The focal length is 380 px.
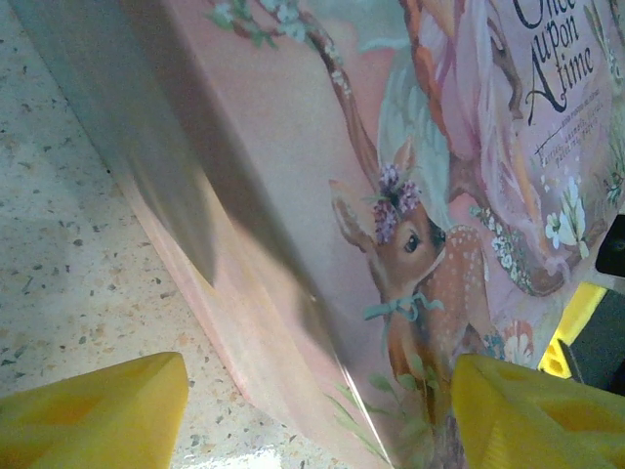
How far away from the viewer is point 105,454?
60mm

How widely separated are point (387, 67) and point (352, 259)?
0.136 ft

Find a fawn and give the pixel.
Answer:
(415, 254)

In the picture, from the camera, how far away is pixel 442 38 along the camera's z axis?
0.093 metres

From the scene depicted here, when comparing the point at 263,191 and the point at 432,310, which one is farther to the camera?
the point at 432,310

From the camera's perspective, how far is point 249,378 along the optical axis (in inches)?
5.14

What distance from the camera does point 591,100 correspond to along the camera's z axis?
6.37 inches

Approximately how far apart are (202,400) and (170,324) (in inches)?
1.24

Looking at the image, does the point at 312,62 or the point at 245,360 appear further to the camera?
the point at 245,360

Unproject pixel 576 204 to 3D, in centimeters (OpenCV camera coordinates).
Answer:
(10.3, -1.1, 14.6)

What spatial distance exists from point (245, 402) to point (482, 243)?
0.355 ft

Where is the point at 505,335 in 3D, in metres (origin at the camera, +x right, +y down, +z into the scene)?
(0.056, 0.029, 0.109)

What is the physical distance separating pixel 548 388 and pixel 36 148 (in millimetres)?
145

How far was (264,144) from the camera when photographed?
0.061m

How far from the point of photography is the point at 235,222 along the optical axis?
2.85 inches

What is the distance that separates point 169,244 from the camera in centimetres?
11.5

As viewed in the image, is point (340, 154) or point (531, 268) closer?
point (340, 154)

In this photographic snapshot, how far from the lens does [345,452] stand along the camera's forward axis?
0.102 meters

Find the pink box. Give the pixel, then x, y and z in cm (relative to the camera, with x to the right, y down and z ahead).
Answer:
(294, 195), at (-0.3, -0.6, 6.4)
